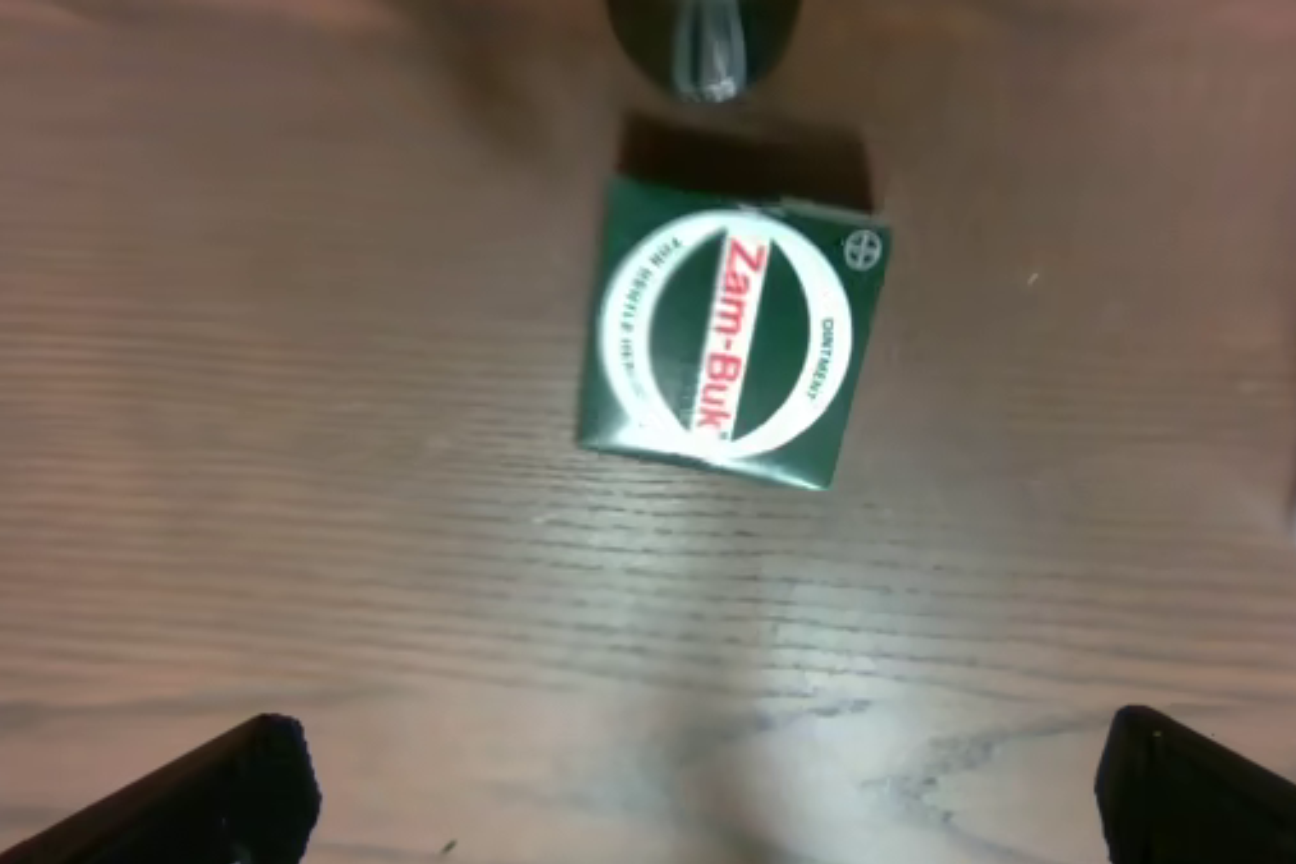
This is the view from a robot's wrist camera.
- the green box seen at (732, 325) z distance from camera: 18.3 centimetres
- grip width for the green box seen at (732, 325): 6.1 centimetres
